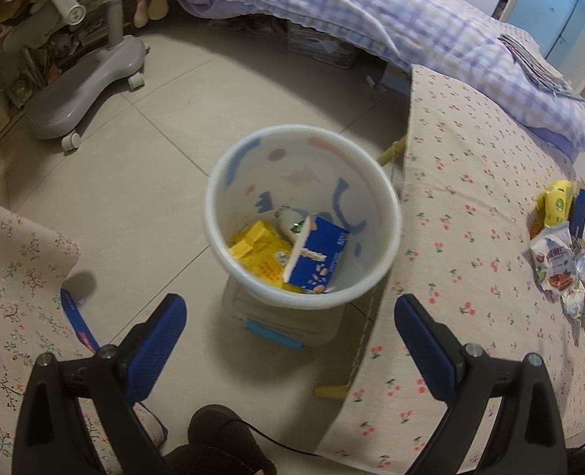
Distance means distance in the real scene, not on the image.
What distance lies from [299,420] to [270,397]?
0.08 metres

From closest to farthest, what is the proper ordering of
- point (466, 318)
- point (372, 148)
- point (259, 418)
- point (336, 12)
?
point (466, 318), point (259, 418), point (336, 12), point (372, 148)

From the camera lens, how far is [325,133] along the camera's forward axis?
26.2 centimetres

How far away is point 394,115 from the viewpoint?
744mm

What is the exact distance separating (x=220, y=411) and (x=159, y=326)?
1.311 feet

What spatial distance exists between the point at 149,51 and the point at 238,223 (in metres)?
1.08

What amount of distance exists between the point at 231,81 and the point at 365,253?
74.6 cm

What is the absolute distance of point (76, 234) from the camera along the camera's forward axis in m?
0.48

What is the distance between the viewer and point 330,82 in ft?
2.52

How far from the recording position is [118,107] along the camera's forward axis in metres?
0.64

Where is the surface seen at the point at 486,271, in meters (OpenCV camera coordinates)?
(0.196, 0.037, 0.205)

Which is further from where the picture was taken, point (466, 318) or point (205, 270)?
point (205, 270)

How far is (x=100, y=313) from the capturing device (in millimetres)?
427

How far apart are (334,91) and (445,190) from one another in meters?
0.67

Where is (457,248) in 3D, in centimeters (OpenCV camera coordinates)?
(16.3, 1.3, 21.6)

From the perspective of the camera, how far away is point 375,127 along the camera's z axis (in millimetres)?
707

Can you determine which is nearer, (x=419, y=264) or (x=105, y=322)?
(x=419, y=264)

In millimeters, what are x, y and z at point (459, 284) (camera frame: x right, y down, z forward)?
(156, 45, 201)

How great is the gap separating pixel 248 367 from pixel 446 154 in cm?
47.5

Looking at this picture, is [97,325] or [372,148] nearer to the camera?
[97,325]

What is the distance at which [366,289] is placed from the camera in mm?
205

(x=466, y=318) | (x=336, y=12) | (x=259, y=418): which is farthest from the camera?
(x=336, y=12)

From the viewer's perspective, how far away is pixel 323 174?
1.030 ft
